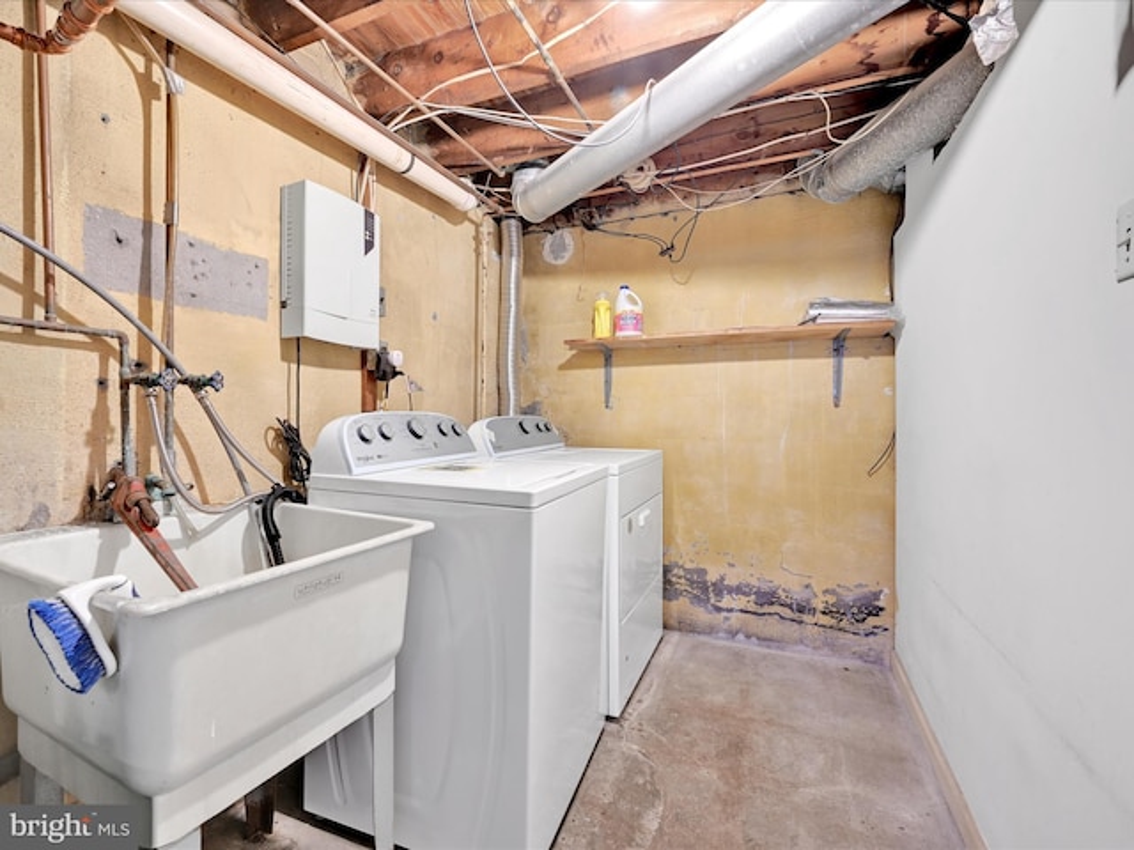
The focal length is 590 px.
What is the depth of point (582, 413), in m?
2.824
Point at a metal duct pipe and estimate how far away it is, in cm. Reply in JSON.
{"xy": [509, 314], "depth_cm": 275.9}
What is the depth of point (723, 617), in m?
2.561
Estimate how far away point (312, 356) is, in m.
1.855
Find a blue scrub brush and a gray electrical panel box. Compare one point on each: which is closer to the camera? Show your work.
Blue scrub brush: at (77, 633), depth ≈ 86.9 cm
Gray electrical panel box: at (328, 266), depth ≈ 178.3 cm
Comparison: 86.9 < 178.3
Closer: blue scrub brush
